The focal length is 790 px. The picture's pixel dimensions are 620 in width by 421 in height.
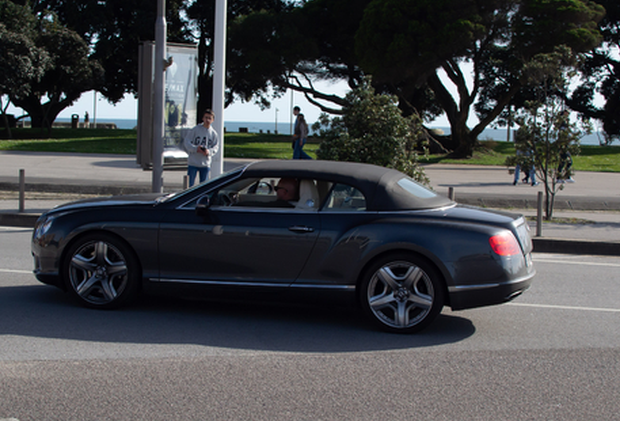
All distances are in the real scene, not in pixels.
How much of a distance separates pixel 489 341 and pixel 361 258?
4.24 feet

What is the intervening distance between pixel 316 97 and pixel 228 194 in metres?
41.5

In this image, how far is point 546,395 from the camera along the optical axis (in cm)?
530

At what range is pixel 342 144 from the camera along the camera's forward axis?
15242 mm

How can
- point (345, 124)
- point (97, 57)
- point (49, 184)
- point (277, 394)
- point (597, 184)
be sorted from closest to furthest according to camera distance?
point (277, 394)
point (345, 124)
point (49, 184)
point (597, 184)
point (97, 57)

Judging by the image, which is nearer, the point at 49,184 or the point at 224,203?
the point at 224,203

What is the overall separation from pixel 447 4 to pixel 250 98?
21.7m

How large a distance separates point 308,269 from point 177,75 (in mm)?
10166

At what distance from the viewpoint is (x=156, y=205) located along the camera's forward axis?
7.38 meters

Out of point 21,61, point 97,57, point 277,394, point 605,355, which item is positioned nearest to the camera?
point 277,394

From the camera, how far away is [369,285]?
273 inches

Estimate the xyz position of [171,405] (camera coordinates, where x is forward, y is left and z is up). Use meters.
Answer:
(4.80, 0.85, -1.20)

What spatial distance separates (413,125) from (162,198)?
30.5ft

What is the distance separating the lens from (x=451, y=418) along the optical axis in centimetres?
475

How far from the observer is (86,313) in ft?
23.8

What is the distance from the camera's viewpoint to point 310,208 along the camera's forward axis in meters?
7.19

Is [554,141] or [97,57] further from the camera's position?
[97,57]

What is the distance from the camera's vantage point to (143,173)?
24.9 metres

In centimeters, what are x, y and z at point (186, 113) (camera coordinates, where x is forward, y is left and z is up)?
(1657, 259, 203)

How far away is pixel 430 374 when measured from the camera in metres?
5.72

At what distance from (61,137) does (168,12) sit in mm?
12701

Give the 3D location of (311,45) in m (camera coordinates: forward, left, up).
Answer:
(43.09, -0.06, 8.87)

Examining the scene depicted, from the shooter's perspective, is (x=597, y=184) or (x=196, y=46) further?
(x=597, y=184)
